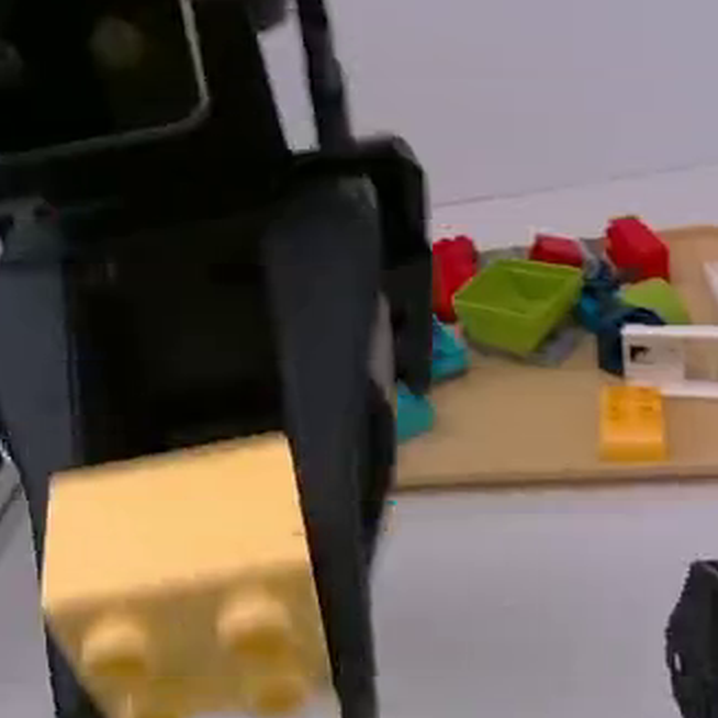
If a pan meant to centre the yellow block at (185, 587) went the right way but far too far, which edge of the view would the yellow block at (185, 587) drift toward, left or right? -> right
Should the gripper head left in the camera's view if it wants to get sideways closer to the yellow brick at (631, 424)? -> no
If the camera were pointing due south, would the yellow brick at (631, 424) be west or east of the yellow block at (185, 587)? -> west
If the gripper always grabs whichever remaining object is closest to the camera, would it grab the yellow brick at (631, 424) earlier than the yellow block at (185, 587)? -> no
